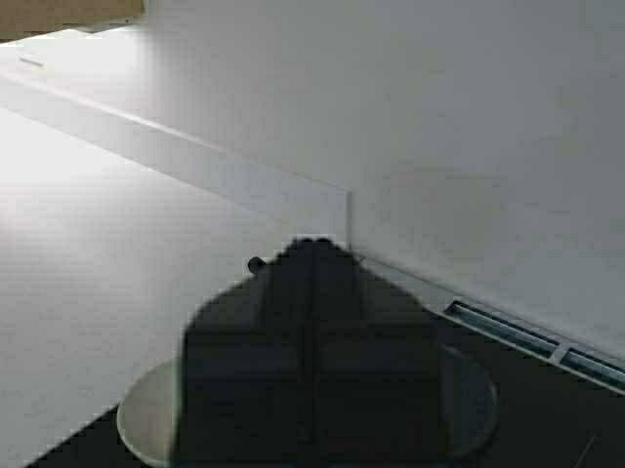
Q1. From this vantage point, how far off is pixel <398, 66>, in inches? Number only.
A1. 33.2

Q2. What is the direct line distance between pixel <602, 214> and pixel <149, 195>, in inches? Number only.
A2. 31.8

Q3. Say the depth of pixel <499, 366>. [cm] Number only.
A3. 78.5

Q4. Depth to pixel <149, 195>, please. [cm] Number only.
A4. 119.1

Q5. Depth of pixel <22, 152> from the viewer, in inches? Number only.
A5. 54.6

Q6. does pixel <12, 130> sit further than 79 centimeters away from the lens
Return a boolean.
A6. true

